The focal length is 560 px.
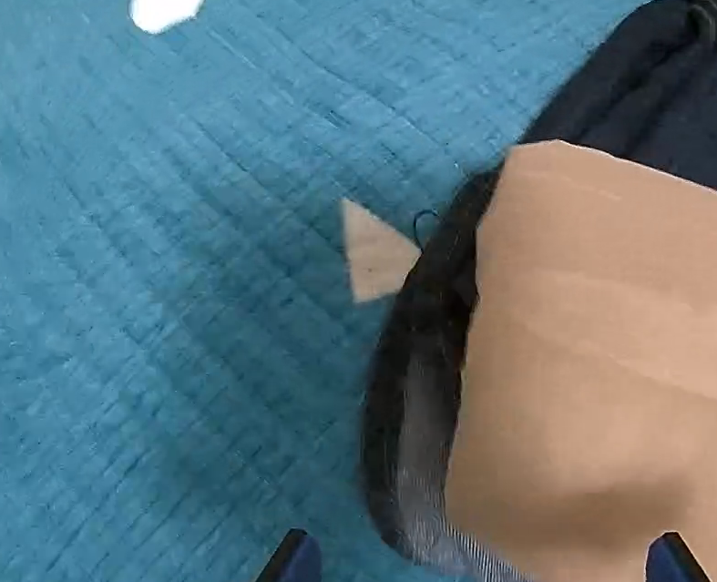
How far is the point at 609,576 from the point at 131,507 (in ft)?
0.456

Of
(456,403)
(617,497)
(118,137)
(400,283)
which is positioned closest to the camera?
(617,497)

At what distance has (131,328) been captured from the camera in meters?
0.171

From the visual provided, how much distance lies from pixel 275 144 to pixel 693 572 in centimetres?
17.3

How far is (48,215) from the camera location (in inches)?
7.37

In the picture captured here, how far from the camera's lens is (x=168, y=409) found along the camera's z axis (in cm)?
16.3

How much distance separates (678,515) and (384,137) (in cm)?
14.6

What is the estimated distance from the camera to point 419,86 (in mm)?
192

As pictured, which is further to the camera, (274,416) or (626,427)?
(274,416)

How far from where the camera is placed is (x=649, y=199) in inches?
5.32

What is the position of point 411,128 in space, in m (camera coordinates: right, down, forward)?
(0.016, -0.056, 0.186)

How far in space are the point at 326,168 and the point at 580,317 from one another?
9.7 centimetres

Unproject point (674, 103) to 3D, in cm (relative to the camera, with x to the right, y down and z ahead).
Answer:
(9.7, -6.6, 15.4)

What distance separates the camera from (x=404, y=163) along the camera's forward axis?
182 mm

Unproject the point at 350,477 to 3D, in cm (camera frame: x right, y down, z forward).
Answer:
(-0.3, 5.2, 15.2)

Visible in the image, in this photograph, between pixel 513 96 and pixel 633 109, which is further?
pixel 513 96

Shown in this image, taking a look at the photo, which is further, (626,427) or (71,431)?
(71,431)

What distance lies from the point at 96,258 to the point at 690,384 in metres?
0.187

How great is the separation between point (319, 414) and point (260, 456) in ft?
0.071

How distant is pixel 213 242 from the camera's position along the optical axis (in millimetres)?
178

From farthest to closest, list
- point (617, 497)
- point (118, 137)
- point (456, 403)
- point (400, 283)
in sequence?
1. point (118, 137)
2. point (400, 283)
3. point (456, 403)
4. point (617, 497)

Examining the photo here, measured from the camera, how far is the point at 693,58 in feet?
0.529

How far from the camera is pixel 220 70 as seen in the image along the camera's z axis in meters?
0.200
